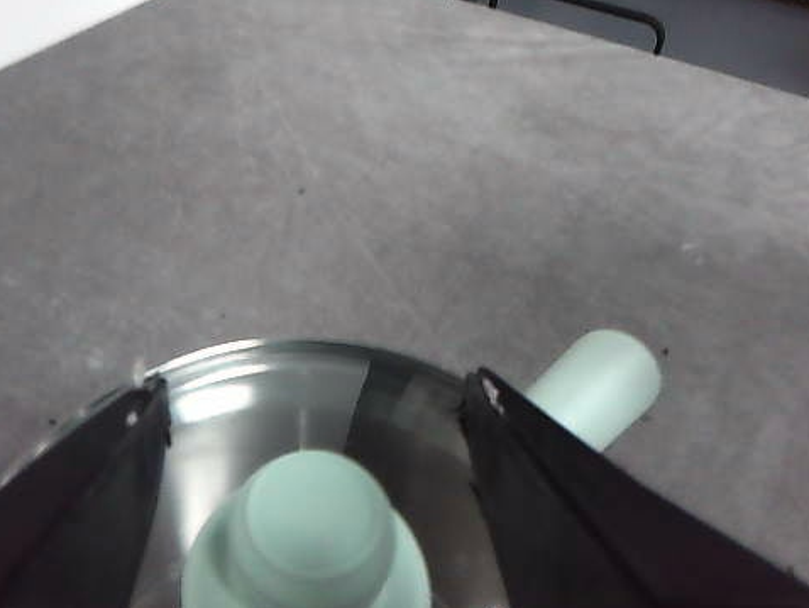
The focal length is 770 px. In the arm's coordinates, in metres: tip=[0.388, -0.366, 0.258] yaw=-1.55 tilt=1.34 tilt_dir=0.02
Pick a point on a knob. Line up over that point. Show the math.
Knob: pixel (307, 542)
Where the gripper would land: (326, 531)
Offset right in the picture ≈ -0.004 m
Offset up in the picture ≈ -0.002 m
Picture right, in the arm's axes = (cos(yaw), sin(yaw)) = (cos(-1.55), sin(-1.55)) = (0.021, -1.000)
Picture up, in the arm's axes = (-sin(yaw), cos(yaw)) = (1.000, 0.021)
Move = offset right × picture right + offset up × picture up = -0.004 × (0.021, -1.000) + (-0.002) × (1.000, 0.021) = (-0.002, 0.004) m
Goal = tip + move = (0.388, -0.366) + (-0.002, 0.004) = (0.386, -0.362) m
Length of the move = √((-0.002)² + 0.004²) = 0.004 m
Lined up before the move (within 0.02 m)? 0.004 < 0.02, so yes
